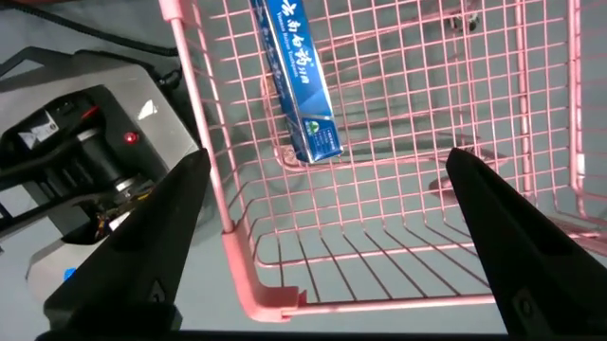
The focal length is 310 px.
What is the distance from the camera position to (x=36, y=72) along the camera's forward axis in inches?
28.33

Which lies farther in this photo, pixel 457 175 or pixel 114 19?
pixel 114 19

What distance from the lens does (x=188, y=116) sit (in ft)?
2.626

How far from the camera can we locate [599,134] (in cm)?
91.9

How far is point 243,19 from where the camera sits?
859 mm

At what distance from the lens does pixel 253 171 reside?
0.951 m

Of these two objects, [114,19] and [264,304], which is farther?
[114,19]

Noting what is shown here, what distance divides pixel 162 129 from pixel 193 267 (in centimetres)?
51.7

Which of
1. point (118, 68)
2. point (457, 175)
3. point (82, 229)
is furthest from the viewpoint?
point (82, 229)

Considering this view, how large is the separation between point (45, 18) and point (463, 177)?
1130 mm

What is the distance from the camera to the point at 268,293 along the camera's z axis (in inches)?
10.67

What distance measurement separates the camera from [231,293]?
104.1cm

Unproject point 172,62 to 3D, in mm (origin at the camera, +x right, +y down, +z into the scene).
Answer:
(-316, -275, 795)

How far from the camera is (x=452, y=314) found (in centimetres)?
104.3

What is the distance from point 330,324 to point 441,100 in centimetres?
80.0

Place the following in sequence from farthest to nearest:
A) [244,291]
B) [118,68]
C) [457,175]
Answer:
[118,68] → [244,291] → [457,175]

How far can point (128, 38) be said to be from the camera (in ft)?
2.940

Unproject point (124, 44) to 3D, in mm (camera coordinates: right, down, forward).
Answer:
(-452, -333, 826)

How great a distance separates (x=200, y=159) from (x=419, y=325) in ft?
3.824

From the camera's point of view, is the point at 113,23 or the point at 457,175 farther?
the point at 113,23

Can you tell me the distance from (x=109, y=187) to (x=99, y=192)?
39mm

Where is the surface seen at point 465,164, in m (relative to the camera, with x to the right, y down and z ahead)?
(0.065, -0.003, 0.119)

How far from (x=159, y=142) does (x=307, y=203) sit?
17.91 inches
